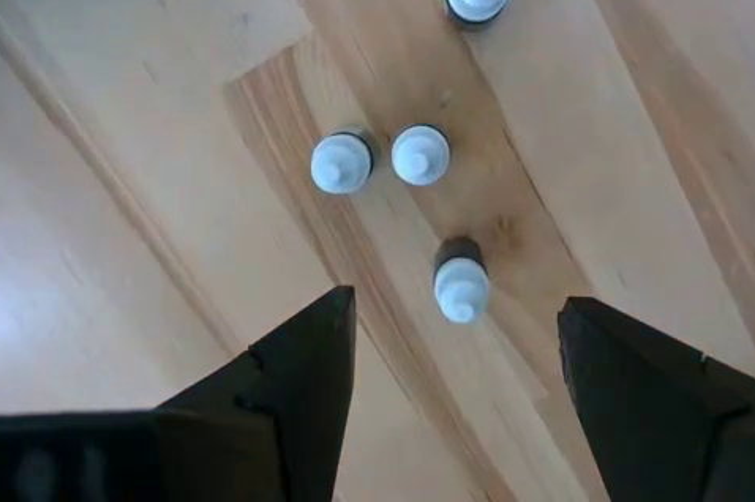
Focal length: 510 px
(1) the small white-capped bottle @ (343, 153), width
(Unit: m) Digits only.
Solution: 0.019
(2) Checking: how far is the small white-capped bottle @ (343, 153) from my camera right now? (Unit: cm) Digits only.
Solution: 14.8
